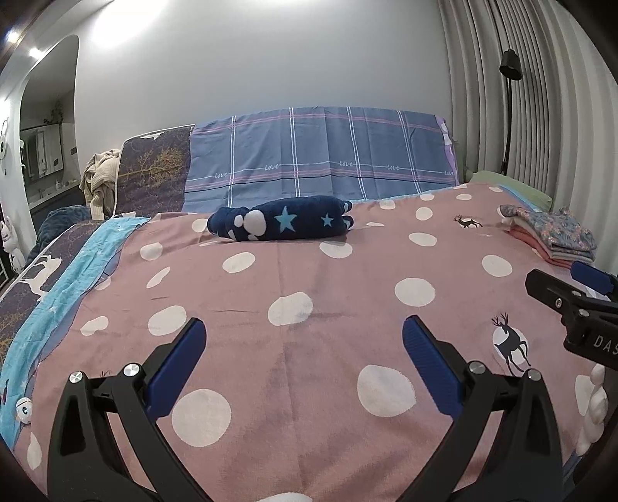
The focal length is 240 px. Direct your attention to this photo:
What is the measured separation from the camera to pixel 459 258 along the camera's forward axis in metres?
0.401

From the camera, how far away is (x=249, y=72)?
1021mm

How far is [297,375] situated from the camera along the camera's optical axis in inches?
9.14

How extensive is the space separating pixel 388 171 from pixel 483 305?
3.094 ft

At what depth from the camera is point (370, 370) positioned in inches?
9.10

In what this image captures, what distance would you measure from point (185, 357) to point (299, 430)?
0.157m

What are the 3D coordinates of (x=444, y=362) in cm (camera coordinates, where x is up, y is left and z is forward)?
(-4.1, -5.2, 6.9)

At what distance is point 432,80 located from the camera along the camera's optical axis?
1.106 metres

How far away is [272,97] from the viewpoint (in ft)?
3.588

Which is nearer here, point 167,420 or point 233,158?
point 167,420

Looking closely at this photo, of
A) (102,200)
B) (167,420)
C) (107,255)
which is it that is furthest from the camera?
(102,200)

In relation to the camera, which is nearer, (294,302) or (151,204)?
(294,302)

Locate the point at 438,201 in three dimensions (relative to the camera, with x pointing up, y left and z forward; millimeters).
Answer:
(199, -539, 831)

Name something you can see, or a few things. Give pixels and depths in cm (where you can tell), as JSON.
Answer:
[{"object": "blue plaid cloth", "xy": [321, 155], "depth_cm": 106.5}, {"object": "pink dotted bedspread", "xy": [309, 386], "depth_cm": 21.8}, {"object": "black floor lamp", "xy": [510, 104]}]

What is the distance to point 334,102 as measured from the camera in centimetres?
113.2

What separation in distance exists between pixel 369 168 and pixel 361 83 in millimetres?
572

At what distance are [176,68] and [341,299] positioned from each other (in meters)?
1.528

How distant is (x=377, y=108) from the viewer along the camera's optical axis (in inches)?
43.49
